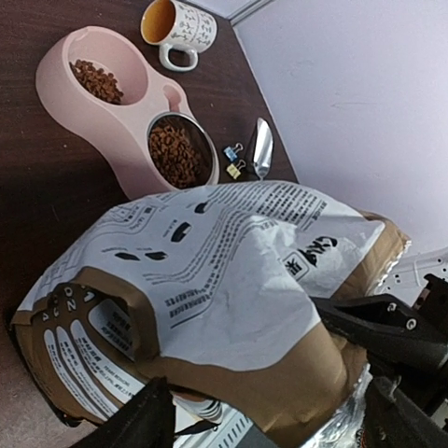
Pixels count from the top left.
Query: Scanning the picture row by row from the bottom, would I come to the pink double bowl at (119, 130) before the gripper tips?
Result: No.
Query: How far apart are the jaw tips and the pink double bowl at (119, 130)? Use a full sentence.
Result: Right now, the pink double bowl is 33.2 centimetres from the gripper tips.
